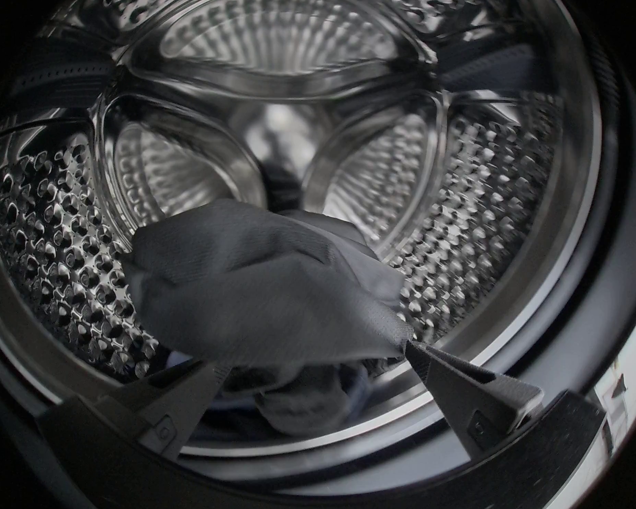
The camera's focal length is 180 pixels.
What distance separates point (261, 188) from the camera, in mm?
Estimated at 190 millimetres.

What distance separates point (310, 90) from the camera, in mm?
Estimated at 145 millimetres.

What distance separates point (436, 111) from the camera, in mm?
Estimated at 193 millimetres.

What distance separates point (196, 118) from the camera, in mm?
Estimated at 135 millimetres.

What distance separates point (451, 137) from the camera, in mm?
Estimated at 206 millimetres.

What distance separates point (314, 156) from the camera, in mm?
Estimated at 179 millimetres.

